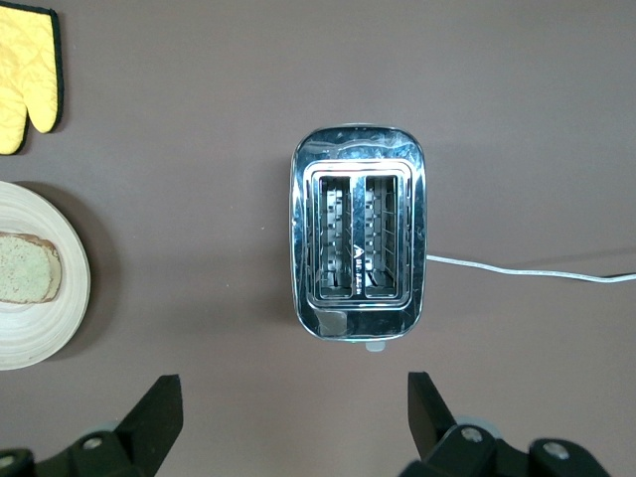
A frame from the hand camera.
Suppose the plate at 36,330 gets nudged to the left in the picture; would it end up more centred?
no
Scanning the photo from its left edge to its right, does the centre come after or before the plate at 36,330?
after
